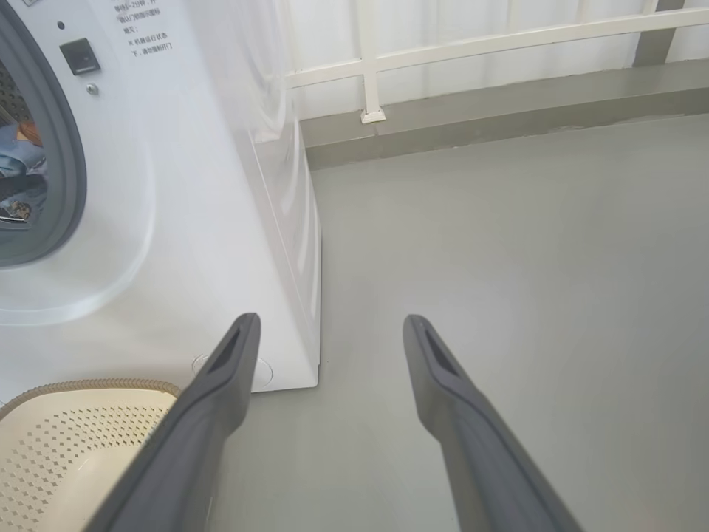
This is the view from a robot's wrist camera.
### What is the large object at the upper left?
It is a front-loading washing machine.

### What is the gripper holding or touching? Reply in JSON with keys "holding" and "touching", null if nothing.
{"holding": null, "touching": null}

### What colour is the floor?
The floor is grey.

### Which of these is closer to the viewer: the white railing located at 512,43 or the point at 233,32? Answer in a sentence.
Out of the white railing located at 512,43 and the point at 233,32, closest to the camera is the point at 233,32.

